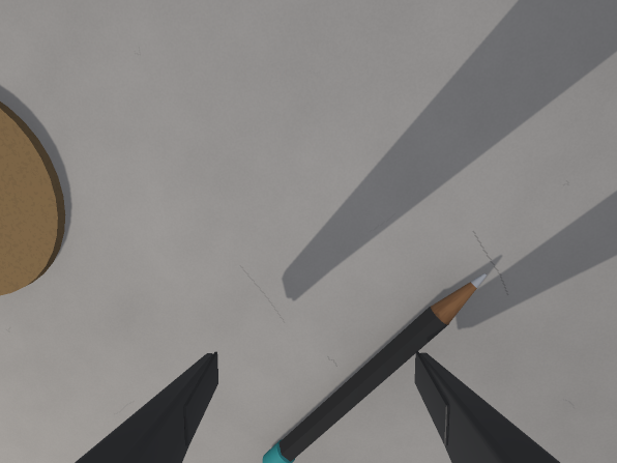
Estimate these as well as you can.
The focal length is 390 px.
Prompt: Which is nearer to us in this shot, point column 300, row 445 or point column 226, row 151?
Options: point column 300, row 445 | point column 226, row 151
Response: point column 226, row 151

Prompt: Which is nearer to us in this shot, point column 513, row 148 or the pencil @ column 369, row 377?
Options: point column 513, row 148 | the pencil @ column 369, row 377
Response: point column 513, row 148

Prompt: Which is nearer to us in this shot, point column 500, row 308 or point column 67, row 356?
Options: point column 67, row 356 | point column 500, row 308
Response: point column 500, row 308

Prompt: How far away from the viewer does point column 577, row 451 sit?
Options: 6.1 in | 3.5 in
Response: 6.1 in

